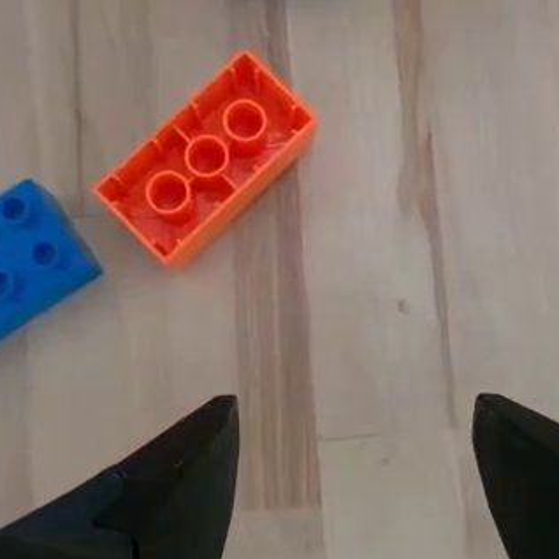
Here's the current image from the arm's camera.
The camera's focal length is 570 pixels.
how long the orange block at <185, 183> in real life
(in centimeters) Round it. Just the number. -> 6
Do you know how wide the orange block at <185, 183> is, in centimeters? Round it. Just the number. -> 3
distance the orange block at <185, 183> and the blue block at <2, 266>
(in centimeters) Round it. Just the number. -> 6
